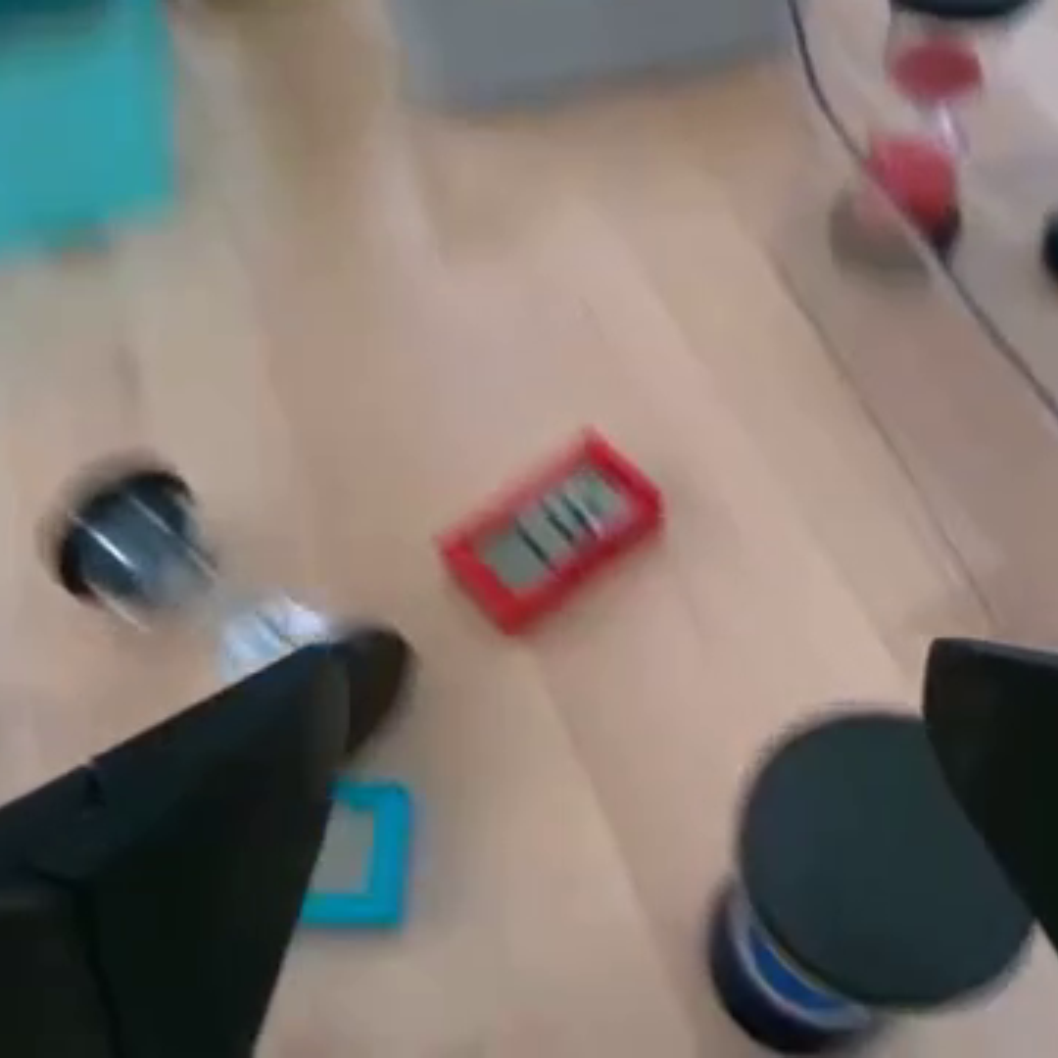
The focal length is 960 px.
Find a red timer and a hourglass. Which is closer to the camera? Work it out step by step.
Red timer: pixel (553, 530), depth ≈ 28.7 cm
Hourglass: pixel (871, 880), depth ≈ 14.5 cm
Compare the depths: 14.5 < 28.7
Closer to the camera: hourglass
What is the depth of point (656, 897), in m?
0.239
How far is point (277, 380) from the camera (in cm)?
34.4
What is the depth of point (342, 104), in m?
0.434
